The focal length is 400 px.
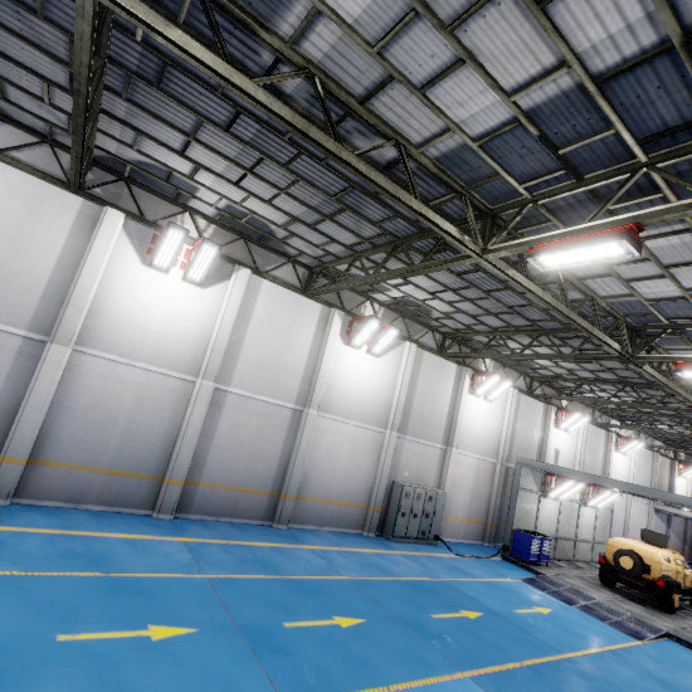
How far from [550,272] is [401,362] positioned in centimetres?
817

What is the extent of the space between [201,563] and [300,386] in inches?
255

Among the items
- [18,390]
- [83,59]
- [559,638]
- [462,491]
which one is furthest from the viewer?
[462,491]

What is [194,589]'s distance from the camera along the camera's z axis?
27.1 feet

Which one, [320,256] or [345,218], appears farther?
[320,256]

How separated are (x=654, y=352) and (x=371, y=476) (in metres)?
11.4

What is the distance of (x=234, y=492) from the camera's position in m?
13.2

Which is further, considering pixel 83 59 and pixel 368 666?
pixel 368 666

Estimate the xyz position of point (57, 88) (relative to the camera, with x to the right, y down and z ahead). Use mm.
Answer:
(-6104, -5446, 8124)

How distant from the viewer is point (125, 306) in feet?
37.2

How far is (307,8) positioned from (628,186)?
223 inches

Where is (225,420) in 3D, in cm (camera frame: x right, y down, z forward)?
(-391, 241, 1304)

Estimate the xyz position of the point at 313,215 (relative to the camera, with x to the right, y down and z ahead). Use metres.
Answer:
(-0.90, -3.63, 11.02)

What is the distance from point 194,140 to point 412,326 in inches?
463

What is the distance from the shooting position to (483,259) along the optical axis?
865cm

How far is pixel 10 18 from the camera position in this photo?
21.8 feet

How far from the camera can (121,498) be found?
37.1ft

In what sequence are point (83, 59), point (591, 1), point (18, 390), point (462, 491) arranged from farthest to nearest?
point (462, 491) → point (18, 390) → point (83, 59) → point (591, 1)

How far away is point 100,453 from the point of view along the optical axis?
10987 millimetres

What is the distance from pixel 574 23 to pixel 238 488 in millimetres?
13585

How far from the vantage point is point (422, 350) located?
718 inches

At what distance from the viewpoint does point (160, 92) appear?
751 centimetres

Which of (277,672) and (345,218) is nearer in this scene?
(277,672)
